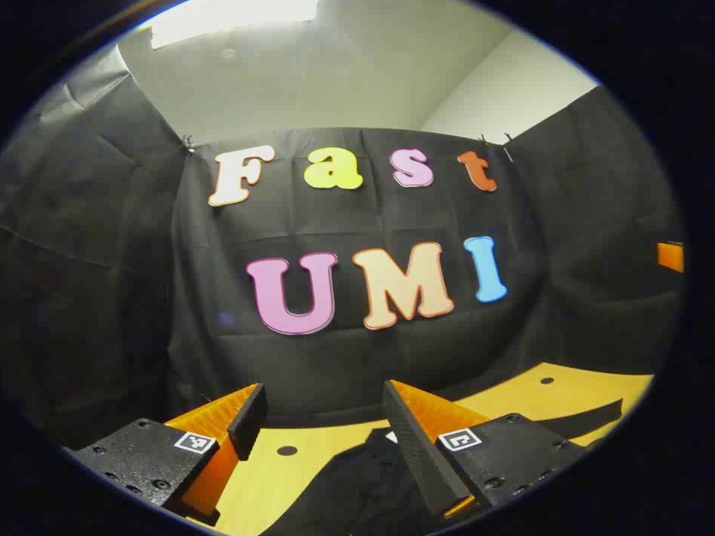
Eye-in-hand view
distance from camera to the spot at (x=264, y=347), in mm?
That's 658 mm.
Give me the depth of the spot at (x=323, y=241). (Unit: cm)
Close to 76.7 cm.
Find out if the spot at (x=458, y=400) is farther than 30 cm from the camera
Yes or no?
Yes
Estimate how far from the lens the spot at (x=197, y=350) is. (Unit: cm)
I'd say 60.6 cm.
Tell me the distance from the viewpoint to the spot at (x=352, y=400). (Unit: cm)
Maybe 66.4 cm.
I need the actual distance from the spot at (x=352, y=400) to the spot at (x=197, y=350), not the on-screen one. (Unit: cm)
About 54.4 cm, straight-line.
